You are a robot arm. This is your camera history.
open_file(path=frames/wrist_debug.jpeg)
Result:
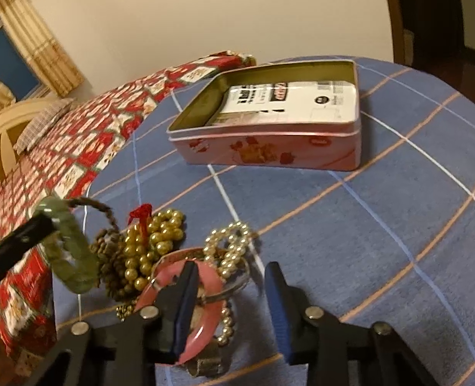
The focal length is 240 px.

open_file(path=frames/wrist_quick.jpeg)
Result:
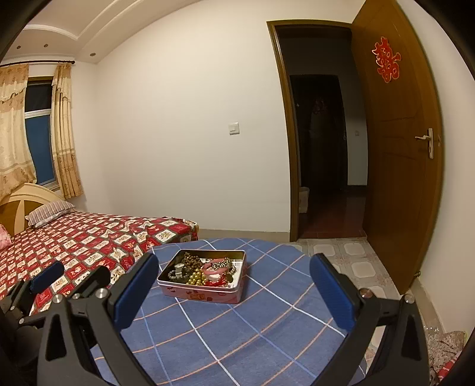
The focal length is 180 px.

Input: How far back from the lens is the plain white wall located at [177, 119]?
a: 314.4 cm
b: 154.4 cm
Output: b
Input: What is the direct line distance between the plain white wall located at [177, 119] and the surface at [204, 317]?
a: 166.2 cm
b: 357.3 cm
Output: a
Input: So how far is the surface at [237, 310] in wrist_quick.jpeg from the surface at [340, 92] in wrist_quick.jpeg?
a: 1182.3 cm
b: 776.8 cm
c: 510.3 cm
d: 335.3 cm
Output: d
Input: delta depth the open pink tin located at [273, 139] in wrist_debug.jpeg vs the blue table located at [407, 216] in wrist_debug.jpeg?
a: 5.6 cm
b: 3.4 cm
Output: a
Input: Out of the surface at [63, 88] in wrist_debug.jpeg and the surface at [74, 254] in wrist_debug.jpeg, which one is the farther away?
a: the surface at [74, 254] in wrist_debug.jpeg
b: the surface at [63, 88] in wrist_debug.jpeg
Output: b
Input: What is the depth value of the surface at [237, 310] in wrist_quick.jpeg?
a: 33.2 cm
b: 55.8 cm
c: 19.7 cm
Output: a
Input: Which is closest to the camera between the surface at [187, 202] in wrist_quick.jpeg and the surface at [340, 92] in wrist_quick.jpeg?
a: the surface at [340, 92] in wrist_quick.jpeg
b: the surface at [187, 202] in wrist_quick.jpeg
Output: b
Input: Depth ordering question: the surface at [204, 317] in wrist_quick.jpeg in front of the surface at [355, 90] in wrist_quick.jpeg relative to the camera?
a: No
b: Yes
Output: b
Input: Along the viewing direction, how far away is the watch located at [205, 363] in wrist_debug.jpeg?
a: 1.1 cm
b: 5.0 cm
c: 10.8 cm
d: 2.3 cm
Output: c
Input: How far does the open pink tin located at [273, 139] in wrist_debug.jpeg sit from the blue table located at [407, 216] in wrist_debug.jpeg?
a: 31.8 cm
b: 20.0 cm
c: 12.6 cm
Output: c
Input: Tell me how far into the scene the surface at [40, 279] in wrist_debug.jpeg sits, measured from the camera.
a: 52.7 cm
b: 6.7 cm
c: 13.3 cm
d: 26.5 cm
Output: d
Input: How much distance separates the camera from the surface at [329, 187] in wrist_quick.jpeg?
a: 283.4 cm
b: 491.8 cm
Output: a
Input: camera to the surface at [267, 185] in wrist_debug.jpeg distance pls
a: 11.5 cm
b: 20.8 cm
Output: b
